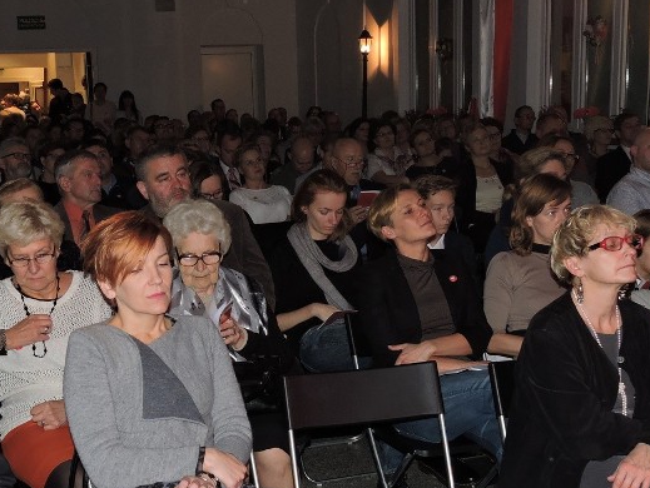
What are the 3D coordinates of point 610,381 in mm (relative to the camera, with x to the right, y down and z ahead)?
(844, 407, 3004)

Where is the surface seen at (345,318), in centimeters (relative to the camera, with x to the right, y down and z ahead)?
(9, 32, 429)

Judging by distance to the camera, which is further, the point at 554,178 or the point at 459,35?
the point at 459,35

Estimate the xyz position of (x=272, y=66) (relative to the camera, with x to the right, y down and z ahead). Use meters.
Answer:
(-0.98, -3.28, 18.91)

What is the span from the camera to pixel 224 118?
14.8m

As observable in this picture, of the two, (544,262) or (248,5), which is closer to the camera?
(544,262)

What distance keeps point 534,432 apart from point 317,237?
82.5 inches

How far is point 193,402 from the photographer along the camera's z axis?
9.18 feet

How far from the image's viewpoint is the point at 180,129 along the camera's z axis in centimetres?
1330

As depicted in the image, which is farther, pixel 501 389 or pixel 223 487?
pixel 501 389

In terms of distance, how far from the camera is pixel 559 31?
40.9 ft

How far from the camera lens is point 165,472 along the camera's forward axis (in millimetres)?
2591

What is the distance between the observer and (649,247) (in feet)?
13.4

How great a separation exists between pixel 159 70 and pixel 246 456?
52.5 ft

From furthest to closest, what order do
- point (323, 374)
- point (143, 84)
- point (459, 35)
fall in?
point (143, 84), point (459, 35), point (323, 374)

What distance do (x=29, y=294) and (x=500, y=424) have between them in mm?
1678

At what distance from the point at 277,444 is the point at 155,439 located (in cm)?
78

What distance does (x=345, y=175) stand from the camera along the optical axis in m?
7.28

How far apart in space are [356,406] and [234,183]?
545 cm

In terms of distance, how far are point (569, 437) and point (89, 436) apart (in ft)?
4.38

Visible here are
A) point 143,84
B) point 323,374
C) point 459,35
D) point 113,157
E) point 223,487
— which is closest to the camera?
point 223,487

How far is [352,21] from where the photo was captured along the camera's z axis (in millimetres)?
16947

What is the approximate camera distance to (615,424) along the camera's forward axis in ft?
9.49
